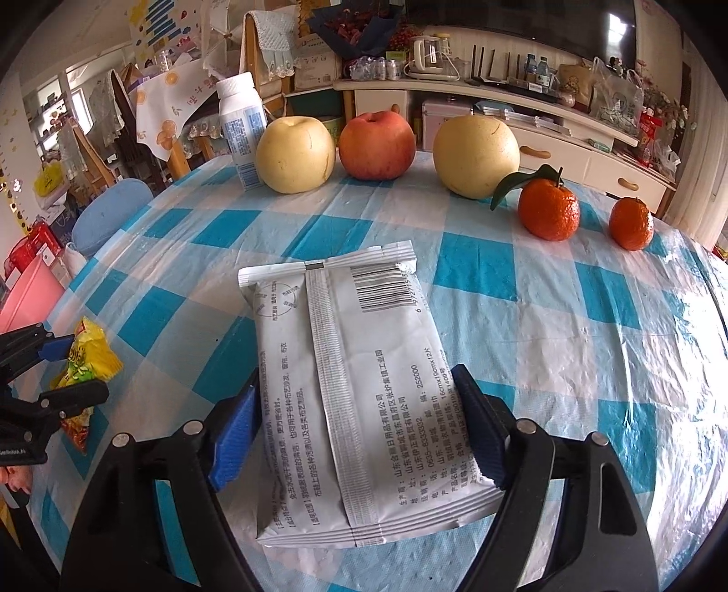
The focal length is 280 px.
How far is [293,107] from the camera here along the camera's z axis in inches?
47.47

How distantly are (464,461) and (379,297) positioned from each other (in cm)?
7.5

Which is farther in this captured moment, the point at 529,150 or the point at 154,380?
the point at 529,150

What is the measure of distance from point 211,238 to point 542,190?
0.286 m

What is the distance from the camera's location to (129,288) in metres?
0.199

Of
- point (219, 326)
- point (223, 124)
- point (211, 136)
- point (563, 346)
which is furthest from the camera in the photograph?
point (211, 136)

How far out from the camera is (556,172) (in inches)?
6.45

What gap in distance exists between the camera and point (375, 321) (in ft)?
0.369

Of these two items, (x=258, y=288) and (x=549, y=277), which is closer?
(x=258, y=288)

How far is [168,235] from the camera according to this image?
0.812 ft

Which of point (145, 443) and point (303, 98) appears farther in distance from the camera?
point (303, 98)

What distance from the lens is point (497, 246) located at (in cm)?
18.5

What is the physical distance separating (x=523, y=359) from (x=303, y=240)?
0.565 ft

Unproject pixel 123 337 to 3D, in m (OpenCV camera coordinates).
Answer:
(-0.189, 0.032, 0.161)

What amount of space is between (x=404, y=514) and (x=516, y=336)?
0.364ft

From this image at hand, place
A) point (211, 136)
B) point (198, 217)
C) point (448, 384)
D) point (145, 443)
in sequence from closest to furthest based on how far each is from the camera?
1. point (145, 443)
2. point (448, 384)
3. point (198, 217)
4. point (211, 136)

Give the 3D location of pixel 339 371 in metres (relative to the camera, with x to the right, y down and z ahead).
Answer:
(-0.007, 0.027, 0.099)

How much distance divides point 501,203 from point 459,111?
1016 mm

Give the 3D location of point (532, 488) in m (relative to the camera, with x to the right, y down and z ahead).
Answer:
(0.041, 0.045, 0.045)

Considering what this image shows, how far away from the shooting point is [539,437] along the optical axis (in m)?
0.062

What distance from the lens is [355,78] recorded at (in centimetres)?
93.8

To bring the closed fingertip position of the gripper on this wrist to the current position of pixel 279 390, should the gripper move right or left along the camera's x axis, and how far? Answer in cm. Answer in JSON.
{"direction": "left", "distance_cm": 3.1}

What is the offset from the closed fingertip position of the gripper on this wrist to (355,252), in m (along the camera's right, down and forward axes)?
(-0.003, -0.059, 0.013)

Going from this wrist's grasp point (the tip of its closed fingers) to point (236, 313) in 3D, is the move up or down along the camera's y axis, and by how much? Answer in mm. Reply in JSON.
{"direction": "up", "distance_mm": 26}

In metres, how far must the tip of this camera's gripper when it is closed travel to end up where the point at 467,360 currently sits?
0.054

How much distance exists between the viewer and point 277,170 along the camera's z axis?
0.229 metres

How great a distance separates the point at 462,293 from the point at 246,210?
0.215 m
